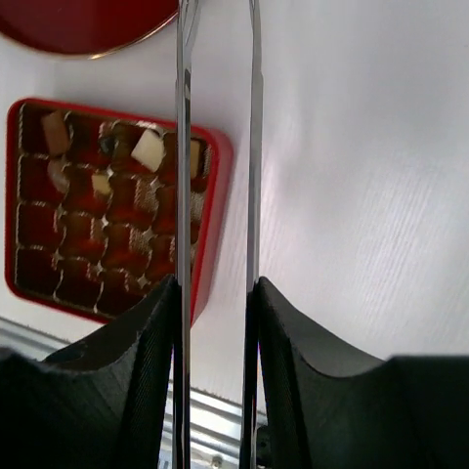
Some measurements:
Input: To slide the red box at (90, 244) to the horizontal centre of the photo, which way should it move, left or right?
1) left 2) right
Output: 2)
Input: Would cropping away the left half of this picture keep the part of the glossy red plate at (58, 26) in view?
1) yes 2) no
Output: 2)
